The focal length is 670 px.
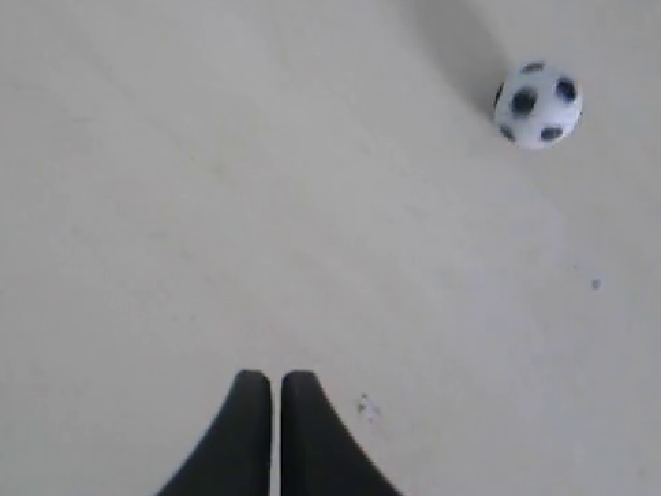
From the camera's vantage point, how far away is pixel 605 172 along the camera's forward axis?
333mm

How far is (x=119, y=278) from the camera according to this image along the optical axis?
25.9cm

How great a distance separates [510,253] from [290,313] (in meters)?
0.107

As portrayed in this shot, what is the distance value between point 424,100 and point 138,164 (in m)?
0.131

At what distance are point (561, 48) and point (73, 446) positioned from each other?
28.1cm

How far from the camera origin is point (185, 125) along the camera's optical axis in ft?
0.897

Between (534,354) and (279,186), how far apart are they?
137 mm

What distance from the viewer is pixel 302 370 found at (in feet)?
0.905

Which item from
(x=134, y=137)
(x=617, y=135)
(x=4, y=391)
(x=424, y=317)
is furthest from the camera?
(x=617, y=135)

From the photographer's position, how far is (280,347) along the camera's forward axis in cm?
27.6

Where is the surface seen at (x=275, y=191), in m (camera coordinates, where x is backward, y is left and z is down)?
(-0.282, 0.023, -0.024)

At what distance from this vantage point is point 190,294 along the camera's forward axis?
267mm

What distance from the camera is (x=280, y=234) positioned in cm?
28.1

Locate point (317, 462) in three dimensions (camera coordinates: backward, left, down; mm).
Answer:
(-86, 2, 27)

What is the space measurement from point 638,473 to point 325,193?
191mm

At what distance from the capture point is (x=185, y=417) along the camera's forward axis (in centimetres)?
26.0

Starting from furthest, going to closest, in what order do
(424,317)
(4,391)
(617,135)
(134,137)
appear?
1. (617,135)
2. (424,317)
3. (134,137)
4. (4,391)

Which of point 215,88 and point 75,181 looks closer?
point 75,181

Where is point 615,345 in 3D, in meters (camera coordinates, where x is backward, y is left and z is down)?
(-0.323, -0.131, 0.045)

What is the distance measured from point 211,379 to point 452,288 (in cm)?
11.3

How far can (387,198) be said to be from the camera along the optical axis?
0.297m

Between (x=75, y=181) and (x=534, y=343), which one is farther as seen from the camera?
(x=534, y=343)

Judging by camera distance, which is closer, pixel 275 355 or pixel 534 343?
pixel 275 355
